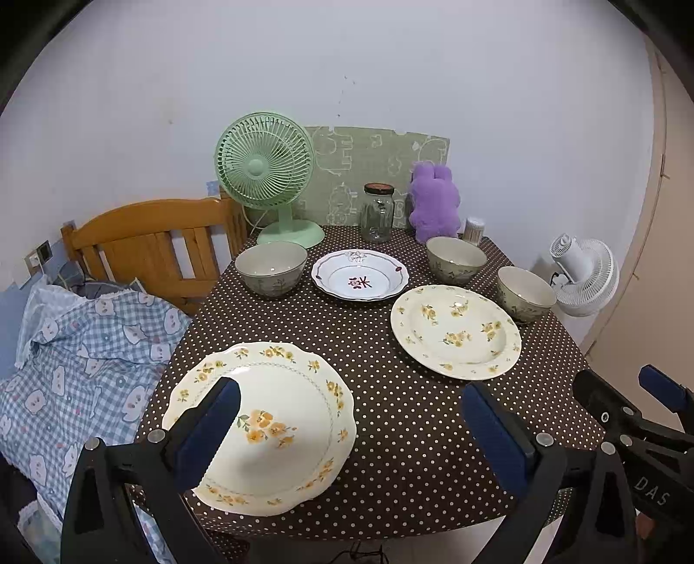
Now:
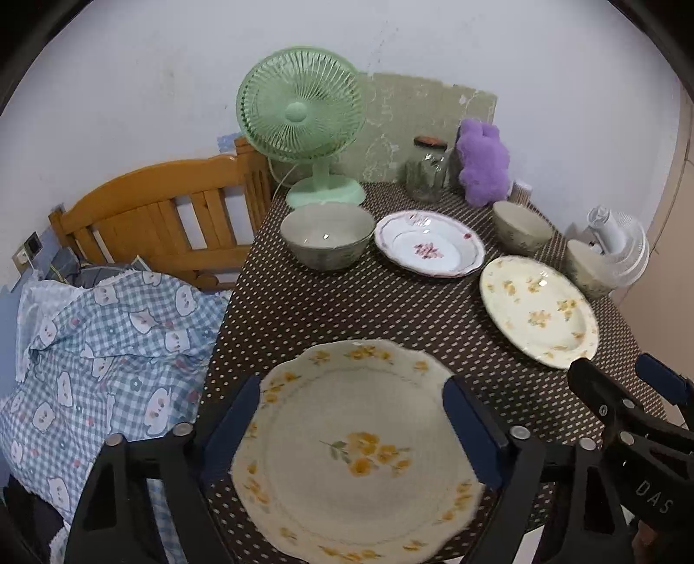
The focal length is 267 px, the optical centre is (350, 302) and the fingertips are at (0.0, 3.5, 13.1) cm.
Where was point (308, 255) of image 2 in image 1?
[252, 281]
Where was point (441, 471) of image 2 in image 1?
[315, 450]
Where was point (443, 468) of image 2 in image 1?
[318, 448]
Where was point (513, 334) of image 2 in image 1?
[409, 348]
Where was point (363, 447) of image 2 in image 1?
[260, 421]
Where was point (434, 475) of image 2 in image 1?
[309, 452]
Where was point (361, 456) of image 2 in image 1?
[257, 428]
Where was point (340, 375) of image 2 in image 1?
[254, 367]
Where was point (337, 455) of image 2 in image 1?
[240, 424]
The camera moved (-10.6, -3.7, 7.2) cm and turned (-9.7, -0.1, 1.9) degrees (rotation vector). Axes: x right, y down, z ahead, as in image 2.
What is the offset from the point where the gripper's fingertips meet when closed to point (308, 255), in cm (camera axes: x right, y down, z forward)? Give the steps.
Same point in image 1: (252, 281)
Lens distortion: too large to triangulate
Depth by eye ≈ 30.8 cm
Right of the camera ≈ -4.9 cm
Down from the camera ≈ -5.6 cm
From the fingertips = (right, down, depth) − fingertips = (-4.9, -5.6, 30.8) − (0.0, 3.5, 13.1) = (-4.9, -9.1, 17.7) cm
Between the fingers? no
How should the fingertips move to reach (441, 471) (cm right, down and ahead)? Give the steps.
Same point in image 1: (315, 450)
Lens distortion: too large to triangulate
Depth by eye ≈ 18.5 cm
Right of the camera ≈ 7.8 cm
Down from the camera ≈ 14.4 cm
From the fingertips = (right, down, depth) − fingertips = (7.8, 14.4, 18.5) − (0.0, 3.5, 13.1) = (7.8, 10.9, 5.4) cm
Between the fingers? no
